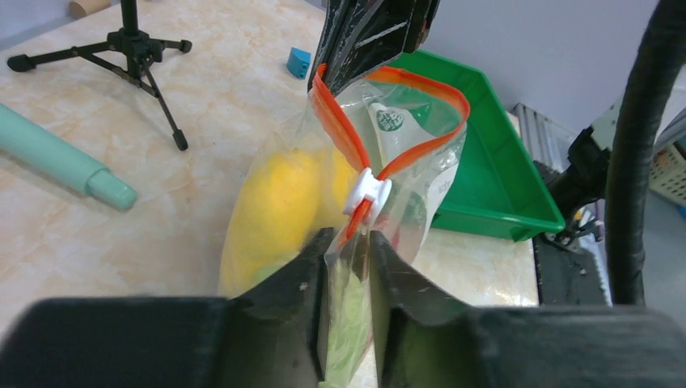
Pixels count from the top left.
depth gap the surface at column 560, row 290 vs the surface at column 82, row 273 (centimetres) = 20.0
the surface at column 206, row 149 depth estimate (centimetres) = 40.3
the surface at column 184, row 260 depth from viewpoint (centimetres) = 31.9
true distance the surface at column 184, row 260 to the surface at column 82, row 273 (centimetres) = 7.6
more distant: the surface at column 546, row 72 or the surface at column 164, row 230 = surface at column 546, row 72
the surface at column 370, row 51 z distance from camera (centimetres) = 21.7
